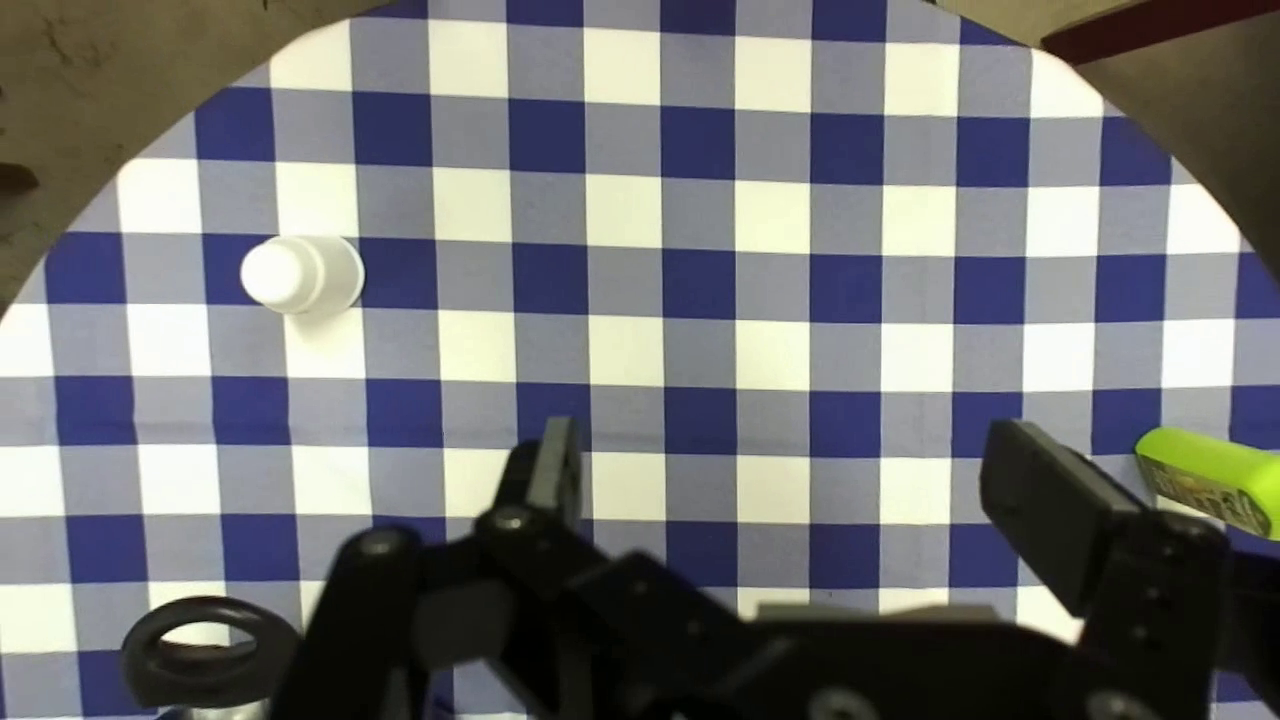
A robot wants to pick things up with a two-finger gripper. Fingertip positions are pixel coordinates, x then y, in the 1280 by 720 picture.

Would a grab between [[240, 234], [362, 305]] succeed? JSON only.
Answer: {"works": true}

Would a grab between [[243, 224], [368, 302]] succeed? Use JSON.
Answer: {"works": true}

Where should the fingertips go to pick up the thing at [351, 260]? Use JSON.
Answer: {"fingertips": [[304, 333], [308, 218]]}

